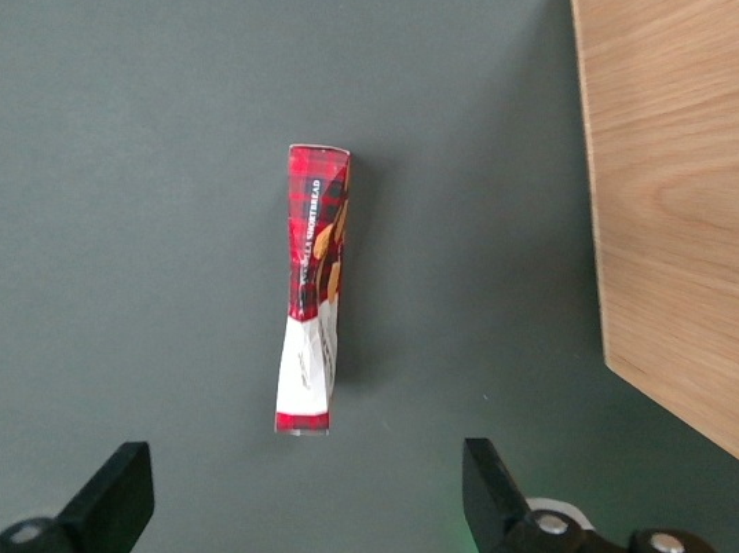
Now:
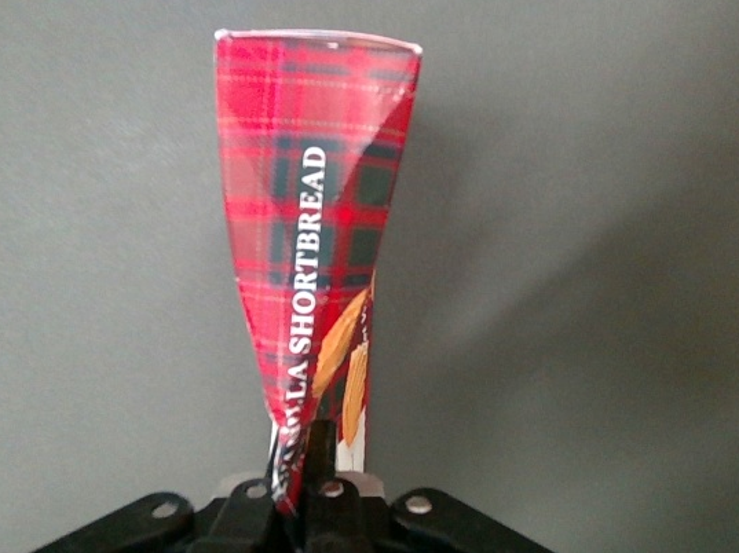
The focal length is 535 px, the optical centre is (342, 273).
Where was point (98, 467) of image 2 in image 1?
[188, 323]
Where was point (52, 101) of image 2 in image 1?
[180, 146]
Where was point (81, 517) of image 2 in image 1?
[177, 349]
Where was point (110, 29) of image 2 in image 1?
[209, 115]
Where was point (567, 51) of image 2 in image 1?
[415, 134]
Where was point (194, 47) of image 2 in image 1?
[246, 125]
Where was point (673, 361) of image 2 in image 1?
[466, 279]
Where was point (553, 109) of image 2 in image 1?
[409, 159]
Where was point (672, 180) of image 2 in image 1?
[463, 194]
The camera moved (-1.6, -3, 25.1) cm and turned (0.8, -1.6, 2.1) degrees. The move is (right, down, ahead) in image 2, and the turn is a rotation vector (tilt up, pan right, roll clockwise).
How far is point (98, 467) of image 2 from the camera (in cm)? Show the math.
Same point in image 1: (188, 323)
Lens distortion: small
Without the rotation = (188, 323) rotated by (-0.8, 1.6, -2.1) degrees = (206, 335)
Shift in y = 335 - 467 = -132 px
Pixels from centre = 335 - 273 = 62 px
Depth = (focal length × move down - pixels from centre × move ahead) / shift = (535 × (-3) - 62 × 25.1) / (-132) = (-1605 - 1556.2) / (-132) = -3161.2 / (-132) = 23.9 cm
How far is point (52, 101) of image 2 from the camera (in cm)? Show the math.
Same point in image 1: (180, 146)
Lens distortion: small
Without the rotation = (180, 146) rotated by (-0.8, 1.6, -2.1) degrees = (192, 161)
Shift in x = 192 - 52 = 140 px
Pixels from centre = 192 - 342 = -150 px
Depth = (focal length × move right - pixels from centre × move ahead) / shift = (535 × (-1.6) - (-150) × 25.1) / 140 = (-856 - (-3765)) / 140 = 2909 / 140 = 20.8 cm
